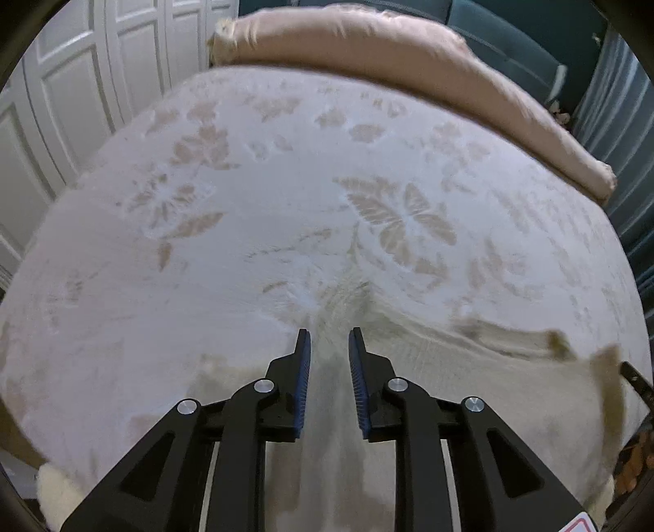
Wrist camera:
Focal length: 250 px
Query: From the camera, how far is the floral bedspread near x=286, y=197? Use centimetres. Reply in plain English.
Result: The floral bedspread near x=286, y=197 lies at roughly 24.4 cm from the camera.
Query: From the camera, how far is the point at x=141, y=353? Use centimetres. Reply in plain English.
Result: The point at x=141, y=353 lies at roughly 14.3 cm from the camera.
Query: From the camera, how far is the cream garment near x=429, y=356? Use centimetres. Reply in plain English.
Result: The cream garment near x=429, y=356 lies at roughly 18.2 cm from the camera.
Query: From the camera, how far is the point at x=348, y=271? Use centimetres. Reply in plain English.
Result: The point at x=348, y=271 lies at roughly 21.1 cm from the camera.
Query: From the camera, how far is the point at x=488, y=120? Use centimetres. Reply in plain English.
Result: The point at x=488, y=120 lies at roughly 53.3 cm from the camera.
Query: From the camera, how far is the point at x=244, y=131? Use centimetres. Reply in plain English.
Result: The point at x=244, y=131 lies at roughly 29.7 cm from the camera.
